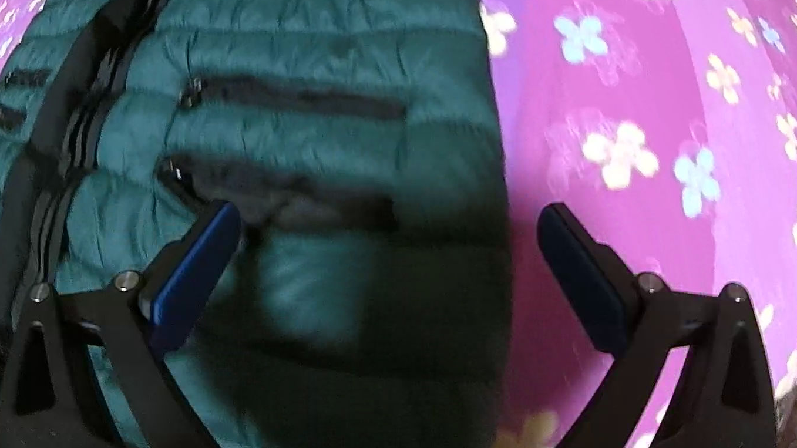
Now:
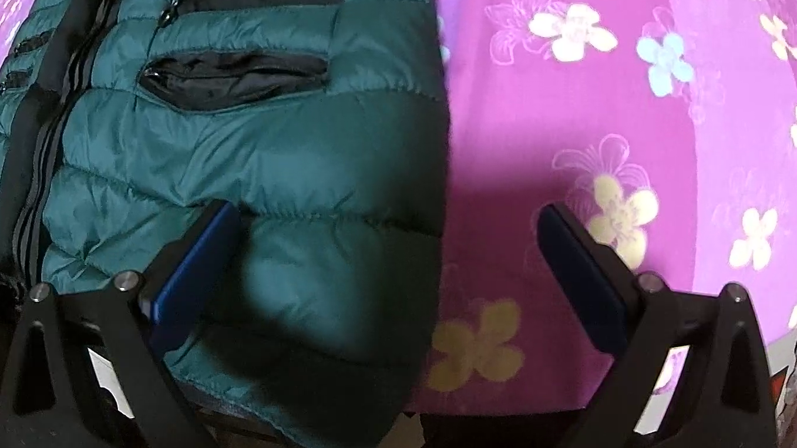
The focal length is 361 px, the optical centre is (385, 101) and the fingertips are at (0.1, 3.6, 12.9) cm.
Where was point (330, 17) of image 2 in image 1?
[394, 145]
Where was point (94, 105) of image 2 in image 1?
[104, 195]
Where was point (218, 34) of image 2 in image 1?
[256, 139]
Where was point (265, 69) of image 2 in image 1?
[319, 197]
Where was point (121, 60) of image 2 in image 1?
[134, 144]
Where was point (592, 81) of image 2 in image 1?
[636, 207]
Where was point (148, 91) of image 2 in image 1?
[172, 194]
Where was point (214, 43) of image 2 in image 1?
[252, 151]
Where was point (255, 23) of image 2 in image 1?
[303, 136]
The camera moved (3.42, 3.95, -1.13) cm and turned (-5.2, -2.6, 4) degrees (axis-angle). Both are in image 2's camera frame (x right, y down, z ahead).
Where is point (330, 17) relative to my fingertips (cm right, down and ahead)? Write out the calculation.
Same point in image 1: (394, 145)
Lens distortion: small
Corrected for the turn = (394, 145) rotated by (5.2, 2.6, -4) degrees = (412, 111)
Shift in y = 111 - 17 = 94 px
Pixels from centre = 111 - 101 = 10 px
Depth = (focal length * move down - pixels from centre * move ahead) / shift = (361 * 3.95 - 10 * (-1.13)) / 94 = (1425.95 - (-11.3)) / 94 = 1437.25 / 94 = 15.3 cm
Right of the camera ≈ -2.4 cm
Down from the camera ≈ -3.7 cm
From the fingertips = (right, down, depth) - fingertips = (-2.4, -3.7, 15.3) - (0.1, 3.6, 12.9) = (-2.5, -7.3, 2.4) cm
Between the fingers? no
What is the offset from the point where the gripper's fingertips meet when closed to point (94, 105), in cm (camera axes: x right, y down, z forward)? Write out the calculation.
Same point in image 1: (104, 195)
Lens distortion: too large to triangulate
Depth ≈ 15.1 cm
Right of the camera ≈ -16.0 cm
Down from the camera ≈ 0.2 cm
From the fingertips = (right, down, depth) - fingertips = (-16.0, 0.2, 15.1) - (0.1, 3.6, 12.9) = (-16.1, -3.4, 2.2) cm
Between the fingers? no
